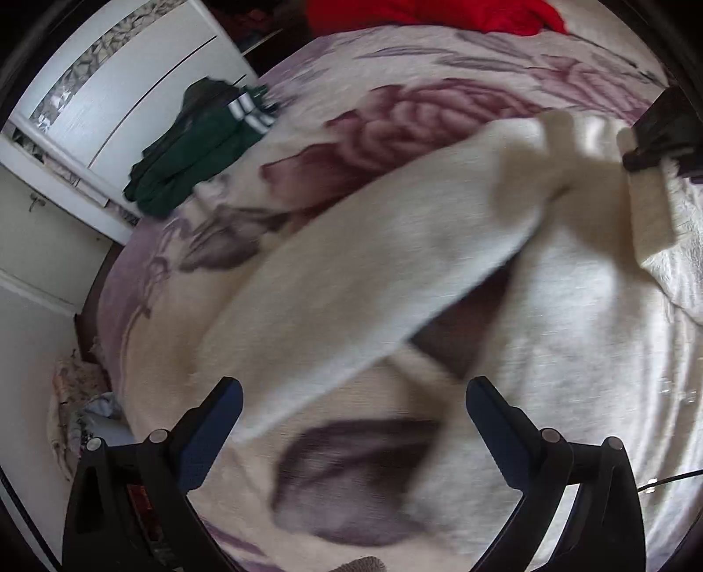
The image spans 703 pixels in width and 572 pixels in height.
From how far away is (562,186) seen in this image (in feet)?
0.57

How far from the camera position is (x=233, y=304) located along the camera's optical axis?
230 mm

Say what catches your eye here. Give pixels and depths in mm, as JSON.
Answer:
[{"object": "white jacket", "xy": [584, 334], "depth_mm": 137}, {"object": "bed", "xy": [167, 308], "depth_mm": 310}]

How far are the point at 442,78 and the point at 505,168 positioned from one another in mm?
300

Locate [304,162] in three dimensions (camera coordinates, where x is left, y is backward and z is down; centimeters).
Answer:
(6.5, -31.8, -17.9)

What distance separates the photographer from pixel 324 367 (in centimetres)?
18.5

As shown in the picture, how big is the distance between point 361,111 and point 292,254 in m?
0.28

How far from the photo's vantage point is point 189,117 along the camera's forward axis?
13.31 inches

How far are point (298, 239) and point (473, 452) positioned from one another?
209 mm

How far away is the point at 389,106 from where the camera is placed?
1.061ft

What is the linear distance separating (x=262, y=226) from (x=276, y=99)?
1.247ft

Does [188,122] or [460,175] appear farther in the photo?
[188,122]

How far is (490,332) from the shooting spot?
0.17 m

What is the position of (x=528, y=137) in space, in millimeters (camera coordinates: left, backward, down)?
(-182, -199, -167)

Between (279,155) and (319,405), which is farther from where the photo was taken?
(279,155)

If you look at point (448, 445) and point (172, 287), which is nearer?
point (448, 445)

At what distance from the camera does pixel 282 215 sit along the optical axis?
11.43 inches

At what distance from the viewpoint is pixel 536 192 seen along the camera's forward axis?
0.588 ft
